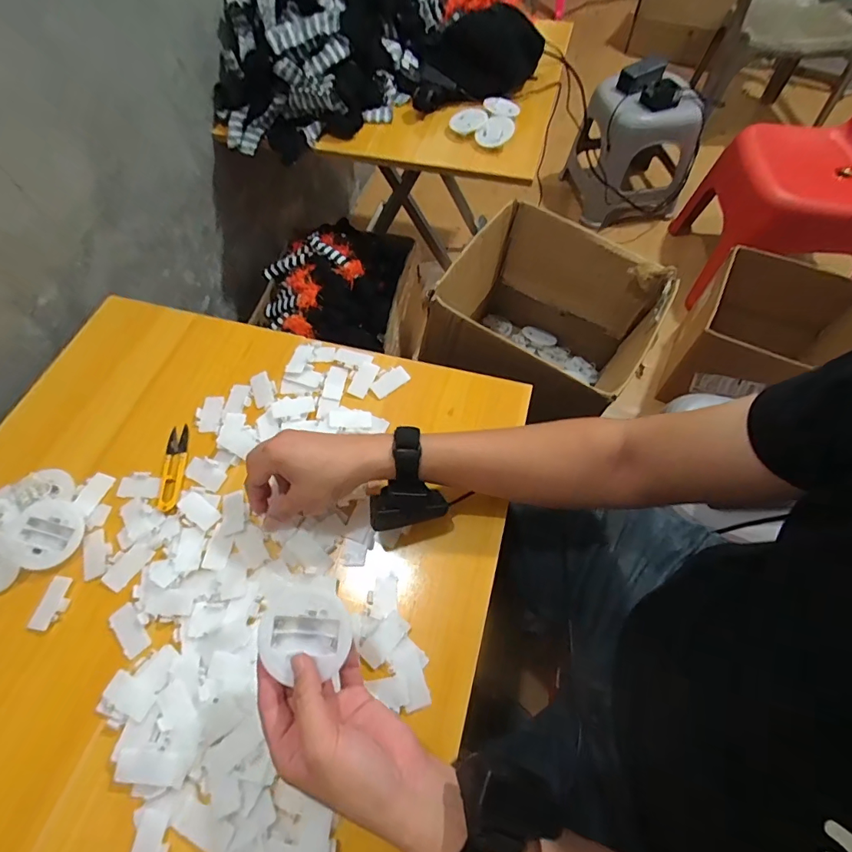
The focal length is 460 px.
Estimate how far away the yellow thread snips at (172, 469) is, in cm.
50.5
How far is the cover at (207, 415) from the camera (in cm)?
54.1
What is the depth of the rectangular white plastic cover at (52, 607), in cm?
43.9
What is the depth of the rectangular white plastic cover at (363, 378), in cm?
55.7
